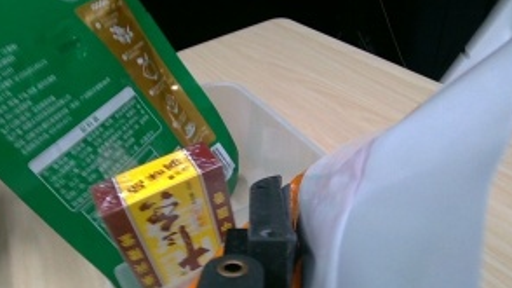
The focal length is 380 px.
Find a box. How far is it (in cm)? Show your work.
Pixel: (162, 203)
Edge pixels: (116, 242), (226, 191)
Size in pixels = √((226 − 116)² + (242 − 191)²) = 121 px
Actual size ≈ 5.7 cm
Depth = focal length × actual size ÷ size in pixels = 380 × 5.7 ÷ 121 = 17.9 cm
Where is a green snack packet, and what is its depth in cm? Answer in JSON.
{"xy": [32, 56], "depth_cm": 21.0}
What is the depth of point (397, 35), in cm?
136.3
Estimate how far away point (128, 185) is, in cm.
17.2
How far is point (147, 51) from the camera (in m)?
0.262
